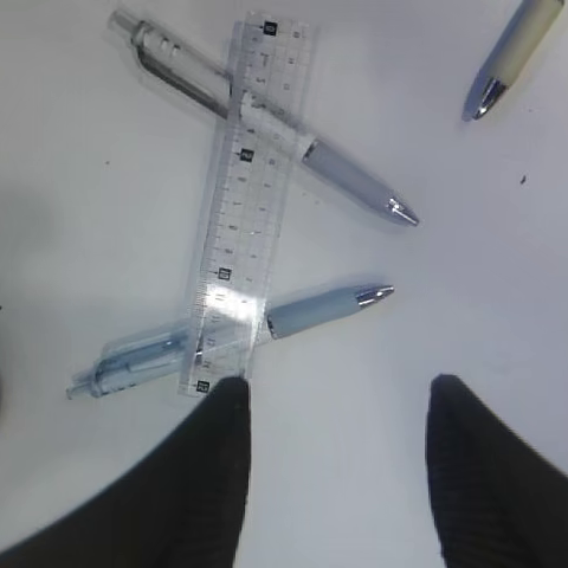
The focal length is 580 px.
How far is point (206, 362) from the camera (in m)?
0.257
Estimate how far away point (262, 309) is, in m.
0.251
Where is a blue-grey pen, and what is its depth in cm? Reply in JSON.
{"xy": [161, 53], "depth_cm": 23.5}
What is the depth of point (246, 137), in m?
0.238
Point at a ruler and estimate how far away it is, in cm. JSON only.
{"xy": [270, 77], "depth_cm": 23.4}
